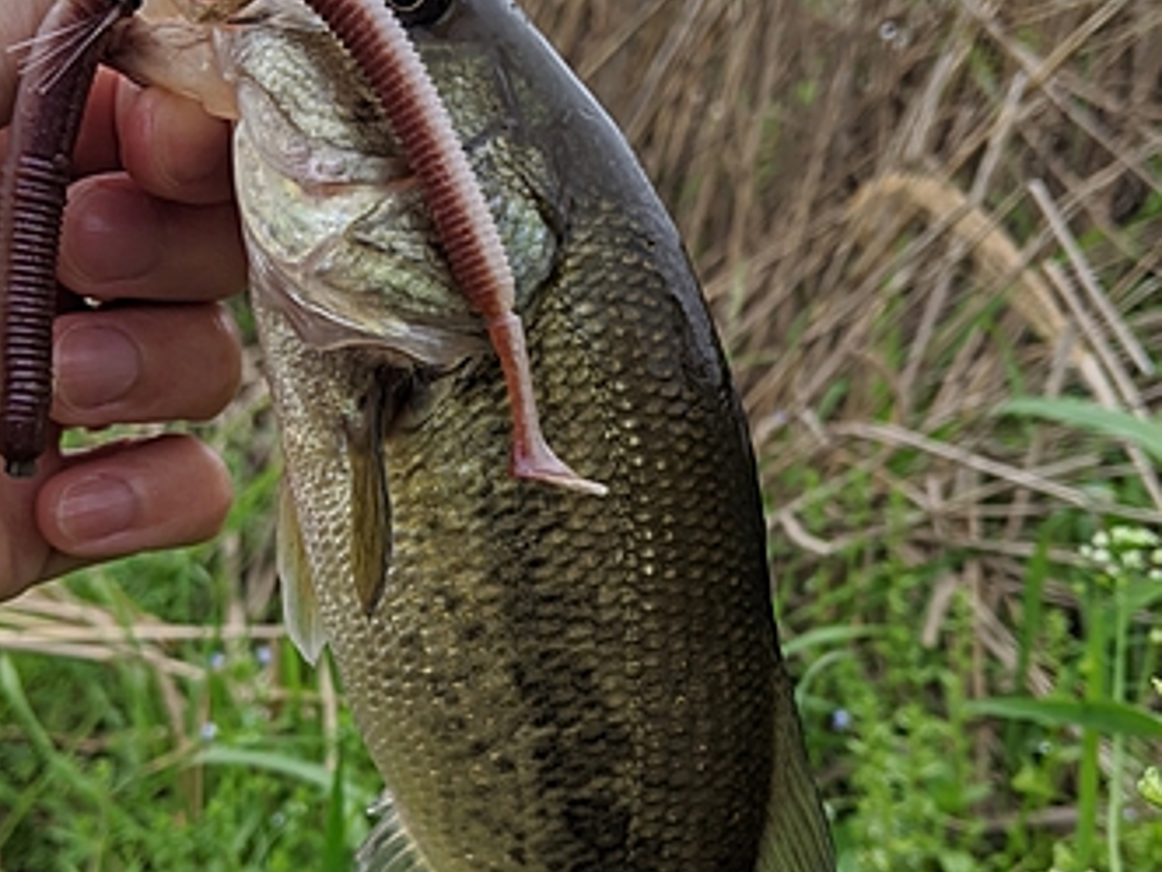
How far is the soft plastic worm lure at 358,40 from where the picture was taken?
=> ~0.306 m
